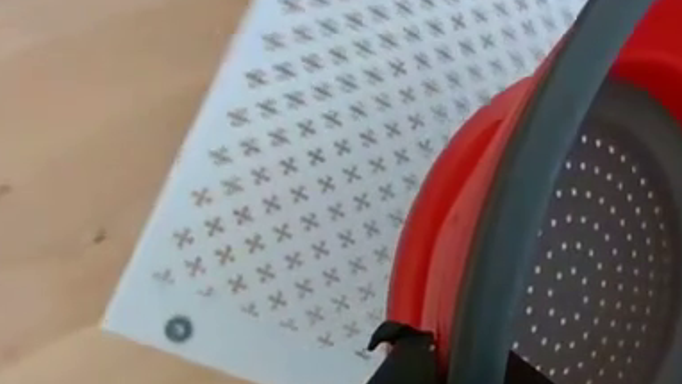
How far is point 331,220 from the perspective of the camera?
22.5cm

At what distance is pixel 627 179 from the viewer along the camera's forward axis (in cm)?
15.5

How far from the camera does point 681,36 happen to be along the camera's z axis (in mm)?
141

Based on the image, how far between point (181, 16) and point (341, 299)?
21.2 cm

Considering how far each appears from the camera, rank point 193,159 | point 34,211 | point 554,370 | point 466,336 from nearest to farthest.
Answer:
point 466,336
point 554,370
point 193,159
point 34,211

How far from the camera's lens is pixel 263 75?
222mm

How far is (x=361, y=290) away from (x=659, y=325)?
0.11 meters

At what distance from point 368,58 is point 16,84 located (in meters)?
0.20

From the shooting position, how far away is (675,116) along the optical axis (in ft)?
0.52

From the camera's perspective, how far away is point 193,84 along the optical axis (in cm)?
35.1

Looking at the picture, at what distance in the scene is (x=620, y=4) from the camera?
8.2cm

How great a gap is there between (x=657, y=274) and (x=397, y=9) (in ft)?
0.47

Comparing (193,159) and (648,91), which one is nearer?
(648,91)

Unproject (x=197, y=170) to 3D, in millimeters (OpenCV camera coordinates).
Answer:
(-51, -7, 214)

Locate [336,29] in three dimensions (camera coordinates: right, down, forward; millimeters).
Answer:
(-1, -62, 230)

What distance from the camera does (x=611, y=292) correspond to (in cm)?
15.4

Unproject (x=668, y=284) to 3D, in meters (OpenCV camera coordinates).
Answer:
(0.097, 0.027, 0.161)

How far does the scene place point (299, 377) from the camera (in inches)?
8.55

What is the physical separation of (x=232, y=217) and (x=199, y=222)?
1.2 cm

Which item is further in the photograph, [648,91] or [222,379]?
[222,379]

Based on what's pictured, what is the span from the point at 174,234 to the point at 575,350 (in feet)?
0.46

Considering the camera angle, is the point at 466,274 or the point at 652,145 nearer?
the point at 466,274

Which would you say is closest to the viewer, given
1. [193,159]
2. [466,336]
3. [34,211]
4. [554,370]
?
[466,336]
